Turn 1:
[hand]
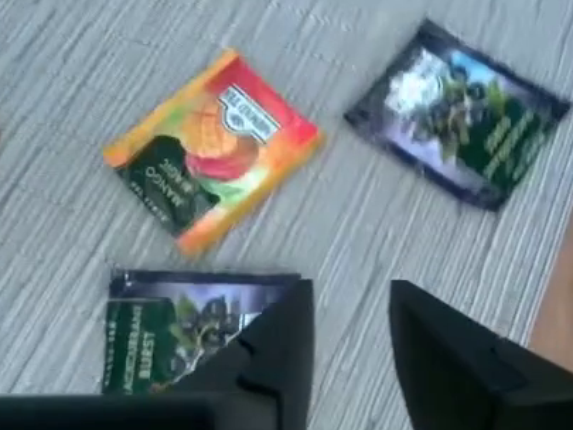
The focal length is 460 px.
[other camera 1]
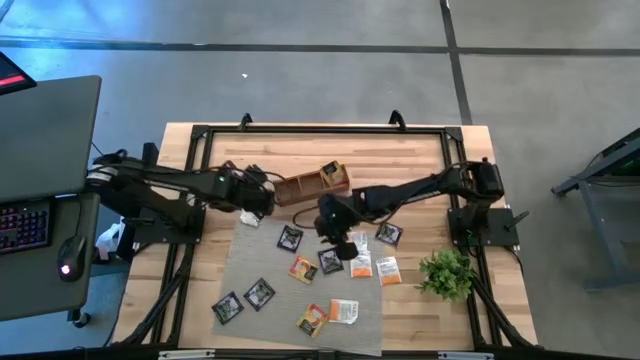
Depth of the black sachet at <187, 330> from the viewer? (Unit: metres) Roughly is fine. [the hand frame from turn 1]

0.18 m

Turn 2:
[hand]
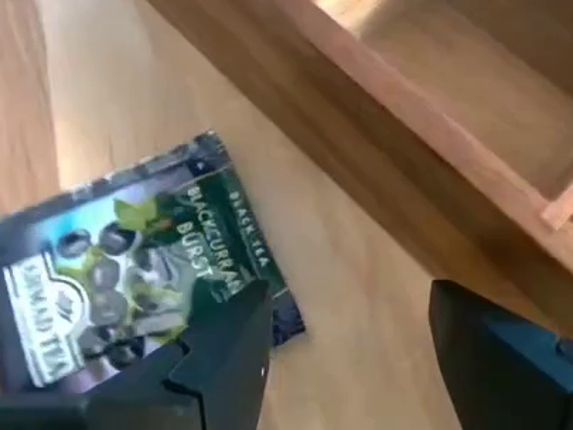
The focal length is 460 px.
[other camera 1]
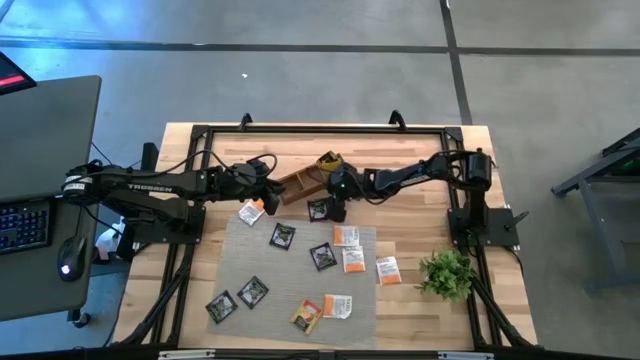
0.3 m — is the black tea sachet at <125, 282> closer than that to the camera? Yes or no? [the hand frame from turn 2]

yes

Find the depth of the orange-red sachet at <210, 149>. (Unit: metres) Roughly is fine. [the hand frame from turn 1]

0.20 m

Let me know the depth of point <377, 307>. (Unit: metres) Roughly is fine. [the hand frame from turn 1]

0.18 m

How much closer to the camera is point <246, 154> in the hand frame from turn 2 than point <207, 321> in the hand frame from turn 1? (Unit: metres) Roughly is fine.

0.04 m

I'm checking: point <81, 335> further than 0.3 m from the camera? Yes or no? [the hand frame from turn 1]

no

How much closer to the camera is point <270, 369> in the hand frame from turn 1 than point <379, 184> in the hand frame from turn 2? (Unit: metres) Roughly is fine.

0.05 m

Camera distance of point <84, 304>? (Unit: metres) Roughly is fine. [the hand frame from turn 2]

0.12 m

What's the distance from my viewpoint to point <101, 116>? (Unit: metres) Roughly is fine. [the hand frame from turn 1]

0.21 m

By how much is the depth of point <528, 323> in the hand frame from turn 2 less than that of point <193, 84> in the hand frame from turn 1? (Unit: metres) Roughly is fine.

0.13 m

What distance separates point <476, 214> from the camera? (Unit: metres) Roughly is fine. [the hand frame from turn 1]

0.18 m

